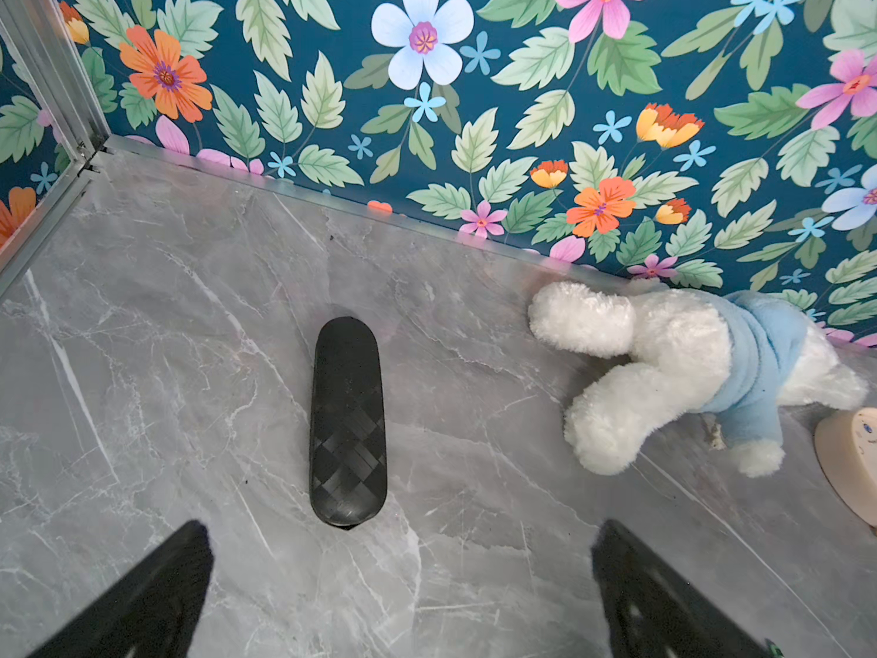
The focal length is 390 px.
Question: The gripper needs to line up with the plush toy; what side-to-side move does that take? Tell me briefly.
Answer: 0.298 meters to the right, more or less.

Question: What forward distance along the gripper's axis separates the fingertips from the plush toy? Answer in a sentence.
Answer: It's 0.243 meters.

